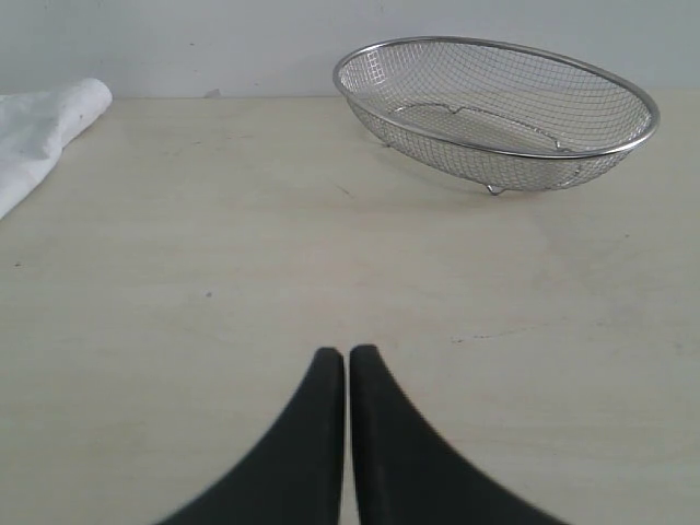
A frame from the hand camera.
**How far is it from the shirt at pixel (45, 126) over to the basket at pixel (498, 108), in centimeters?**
49.6

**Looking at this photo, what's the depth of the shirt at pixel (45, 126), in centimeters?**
56.9

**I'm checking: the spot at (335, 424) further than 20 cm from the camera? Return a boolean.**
false

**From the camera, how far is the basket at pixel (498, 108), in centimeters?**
62.9

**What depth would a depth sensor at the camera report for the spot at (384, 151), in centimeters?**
56.2

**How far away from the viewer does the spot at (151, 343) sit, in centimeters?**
35.3

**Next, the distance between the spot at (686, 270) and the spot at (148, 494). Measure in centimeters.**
38.3

